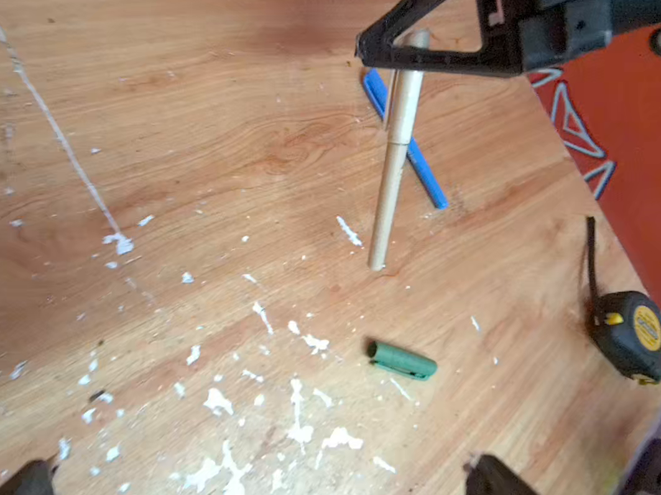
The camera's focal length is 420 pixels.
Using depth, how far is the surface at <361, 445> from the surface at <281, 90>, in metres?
About 0.260 m.
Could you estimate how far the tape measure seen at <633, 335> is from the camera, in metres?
About 0.461 m.
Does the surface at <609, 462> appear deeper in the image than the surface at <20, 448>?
Yes.
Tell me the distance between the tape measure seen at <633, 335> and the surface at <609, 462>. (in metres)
About 0.113 m.
